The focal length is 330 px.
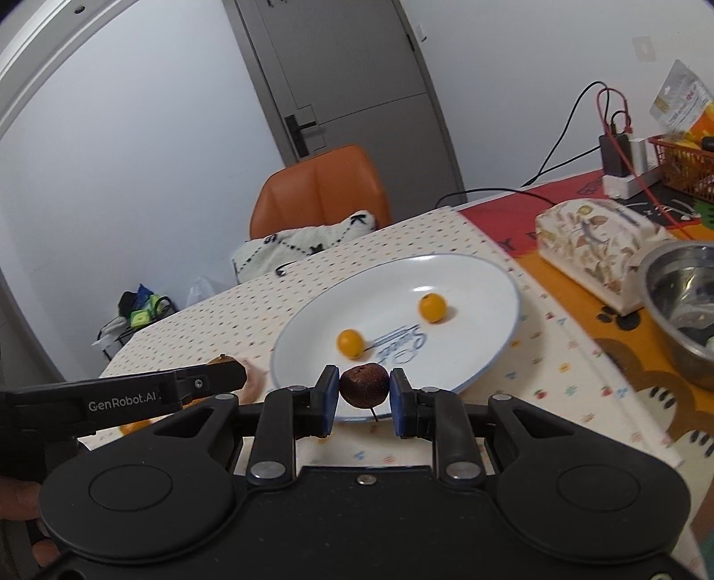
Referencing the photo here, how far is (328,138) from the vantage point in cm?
157.6

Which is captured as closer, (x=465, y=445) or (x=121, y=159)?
(x=465, y=445)

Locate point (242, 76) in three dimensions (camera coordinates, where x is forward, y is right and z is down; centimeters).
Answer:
(137.2, -64.5, -112.9)

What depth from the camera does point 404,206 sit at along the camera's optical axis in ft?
5.855

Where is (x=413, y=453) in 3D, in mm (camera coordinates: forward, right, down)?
(189, 29, 98)

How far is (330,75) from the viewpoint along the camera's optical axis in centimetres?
142.9

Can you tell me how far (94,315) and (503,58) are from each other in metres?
2.754

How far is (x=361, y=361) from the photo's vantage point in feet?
0.914

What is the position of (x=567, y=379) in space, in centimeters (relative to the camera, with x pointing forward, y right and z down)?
(18.6, 13.2, 5.6)

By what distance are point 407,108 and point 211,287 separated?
139.1cm

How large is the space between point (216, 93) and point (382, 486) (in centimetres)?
189.9

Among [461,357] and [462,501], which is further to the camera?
[461,357]

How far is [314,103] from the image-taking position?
4.868 feet

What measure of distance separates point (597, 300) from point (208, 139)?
182.8 cm

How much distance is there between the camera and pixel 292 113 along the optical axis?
4.897ft

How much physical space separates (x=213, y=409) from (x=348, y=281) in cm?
27.3

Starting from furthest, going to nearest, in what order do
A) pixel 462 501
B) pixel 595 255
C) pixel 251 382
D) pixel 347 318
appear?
pixel 347 318, pixel 251 382, pixel 595 255, pixel 462 501

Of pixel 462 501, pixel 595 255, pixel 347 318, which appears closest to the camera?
pixel 462 501

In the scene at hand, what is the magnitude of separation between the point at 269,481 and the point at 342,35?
1879mm

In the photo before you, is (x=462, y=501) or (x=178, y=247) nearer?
(x=462, y=501)

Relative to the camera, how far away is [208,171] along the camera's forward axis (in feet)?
5.135

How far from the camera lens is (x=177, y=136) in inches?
57.14

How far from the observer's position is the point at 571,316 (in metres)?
0.226
